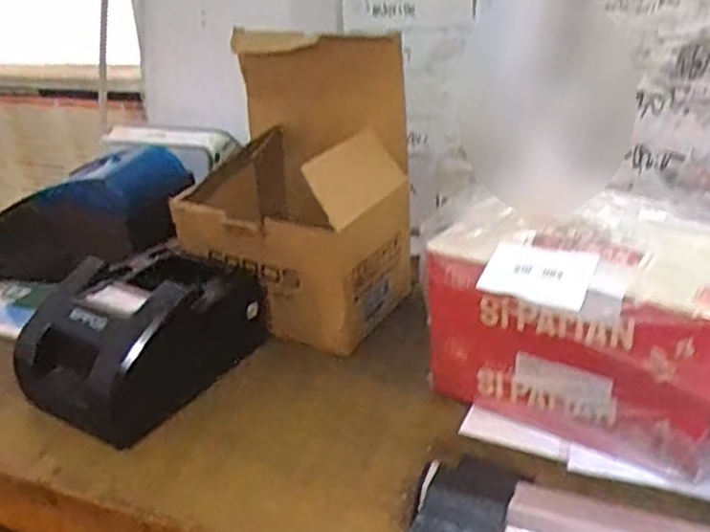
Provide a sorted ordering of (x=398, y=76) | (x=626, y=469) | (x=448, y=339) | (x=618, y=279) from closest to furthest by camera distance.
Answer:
(x=618, y=279) < (x=626, y=469) < (x=448, y=339) < (x=398, y=76)

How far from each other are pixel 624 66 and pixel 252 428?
42.9 centimetres

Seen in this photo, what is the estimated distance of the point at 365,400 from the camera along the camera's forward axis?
0.48 meters

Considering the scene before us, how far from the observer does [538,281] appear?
15.39 inches

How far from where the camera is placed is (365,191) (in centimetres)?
52.4

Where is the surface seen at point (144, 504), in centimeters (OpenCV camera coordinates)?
(-12.6, 14.2, 41.2)

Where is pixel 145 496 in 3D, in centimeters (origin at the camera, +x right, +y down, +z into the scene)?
(-12.6, 13.9, 41.6)

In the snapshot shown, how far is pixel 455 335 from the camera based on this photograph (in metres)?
0.45

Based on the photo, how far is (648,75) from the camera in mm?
585

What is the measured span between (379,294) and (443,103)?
0.21 meters

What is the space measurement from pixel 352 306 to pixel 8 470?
25.6 centimetres

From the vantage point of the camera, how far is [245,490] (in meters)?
0.42

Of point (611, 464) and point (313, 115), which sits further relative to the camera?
point (313, 115)

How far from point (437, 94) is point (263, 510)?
41.7cm

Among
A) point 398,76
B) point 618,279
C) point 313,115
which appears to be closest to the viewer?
point 618,279

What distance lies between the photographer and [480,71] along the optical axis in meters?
0.64

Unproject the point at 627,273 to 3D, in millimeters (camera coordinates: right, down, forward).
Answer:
(149, 4, 378)

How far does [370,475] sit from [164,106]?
0.62 m

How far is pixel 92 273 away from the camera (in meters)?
0.51

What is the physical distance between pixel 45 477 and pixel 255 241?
0.721 feet

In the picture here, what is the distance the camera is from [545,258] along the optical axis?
39.4cm

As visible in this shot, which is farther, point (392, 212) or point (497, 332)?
point (392, 212)

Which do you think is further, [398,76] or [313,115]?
[313,115]
